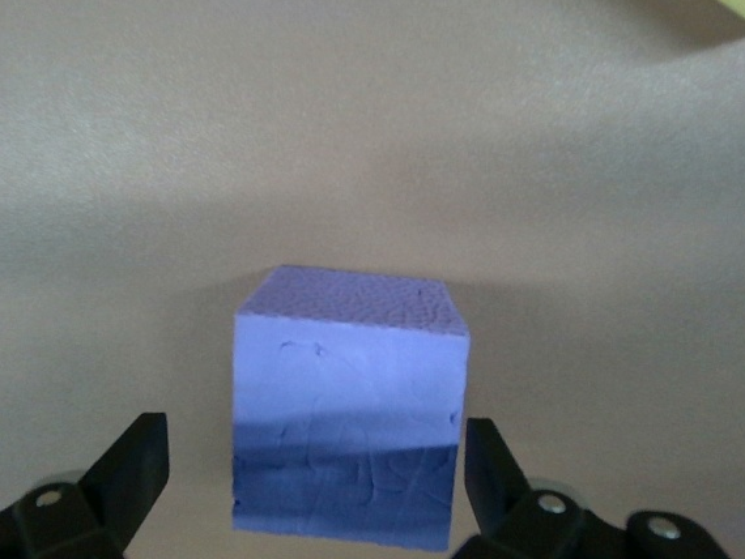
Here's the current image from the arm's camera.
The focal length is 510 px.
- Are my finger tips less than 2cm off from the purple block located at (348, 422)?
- no
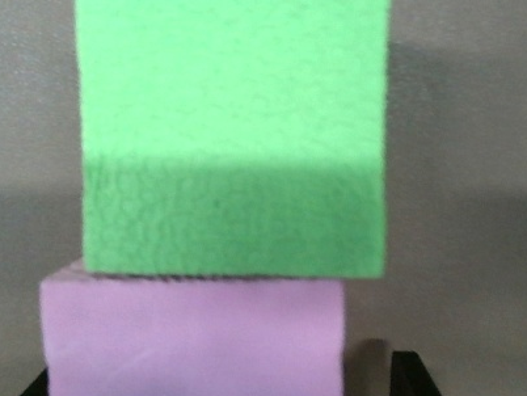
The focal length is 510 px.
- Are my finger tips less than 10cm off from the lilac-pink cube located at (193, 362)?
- yes
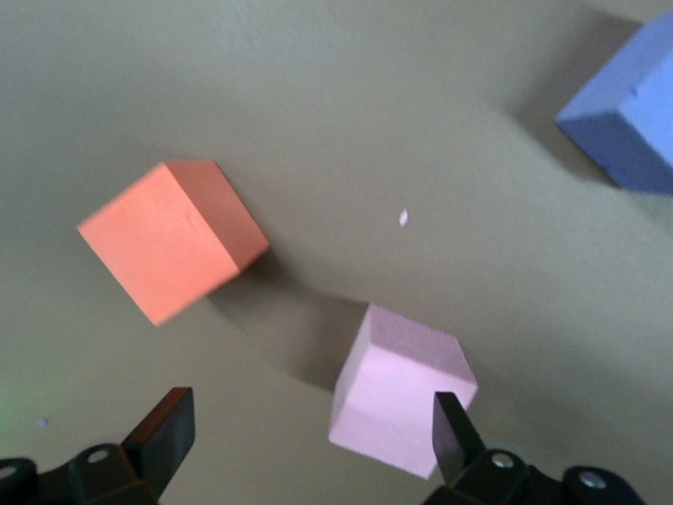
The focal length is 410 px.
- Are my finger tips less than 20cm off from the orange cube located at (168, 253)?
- yes
